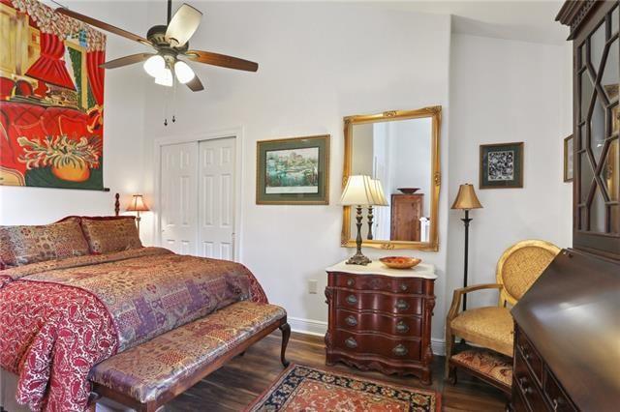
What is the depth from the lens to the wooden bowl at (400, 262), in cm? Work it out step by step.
Edge pixels: (379, 260), (421, 260)
Actual span across the line of sight: about 33.0 cm
Span in pixels = 421 - 379 = 42 px
Focal length: about 320 px
Depth = focal length * actual span / span in pixels = 320 * 33.0 / 42 = 251.4 cm
